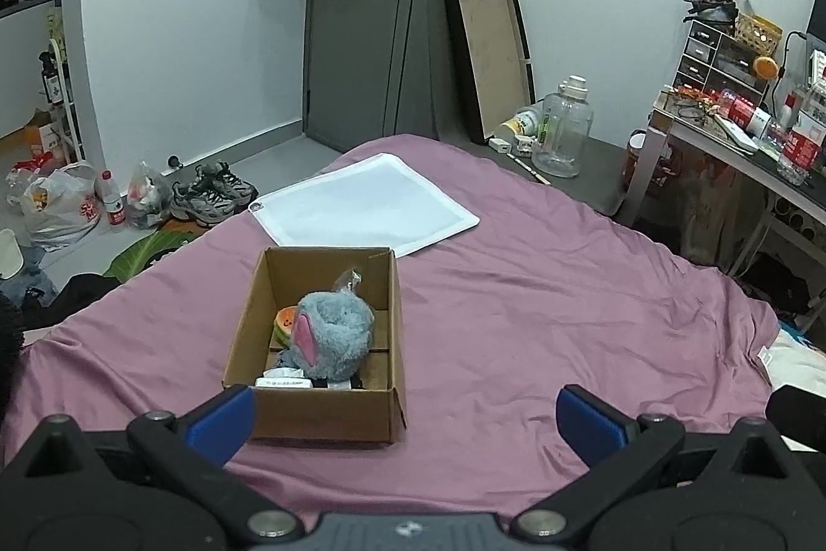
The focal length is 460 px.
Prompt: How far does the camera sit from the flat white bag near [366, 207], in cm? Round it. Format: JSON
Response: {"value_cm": 73}

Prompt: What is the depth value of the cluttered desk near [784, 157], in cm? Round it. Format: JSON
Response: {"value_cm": 57}

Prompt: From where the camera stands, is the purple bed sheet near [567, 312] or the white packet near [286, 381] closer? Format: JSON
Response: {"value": "white packet"}

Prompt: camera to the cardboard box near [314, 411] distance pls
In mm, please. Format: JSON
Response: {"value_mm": 382}

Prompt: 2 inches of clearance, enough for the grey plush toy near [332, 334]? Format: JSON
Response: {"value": false}

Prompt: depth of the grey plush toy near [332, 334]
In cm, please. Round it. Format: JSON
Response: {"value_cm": 43}

